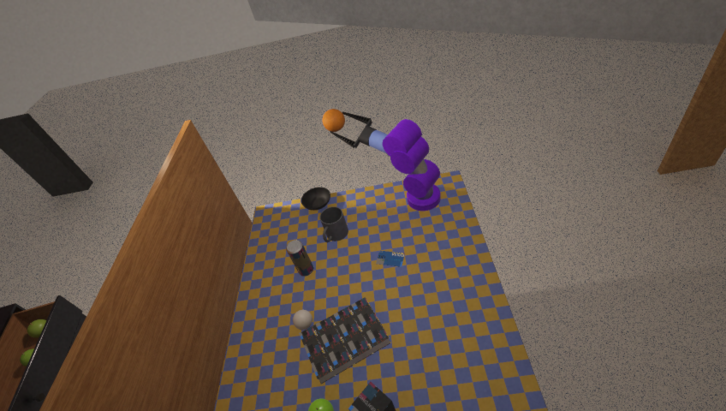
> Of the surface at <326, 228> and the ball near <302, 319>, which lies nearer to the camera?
the ball near <302, 319>
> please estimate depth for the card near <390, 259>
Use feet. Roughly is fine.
roughly 4 ft
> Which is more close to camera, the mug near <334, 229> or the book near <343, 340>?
the book
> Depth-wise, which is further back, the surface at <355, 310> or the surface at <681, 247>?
the surface at <681, 247>
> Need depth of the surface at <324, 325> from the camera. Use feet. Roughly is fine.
roughly 4 ft
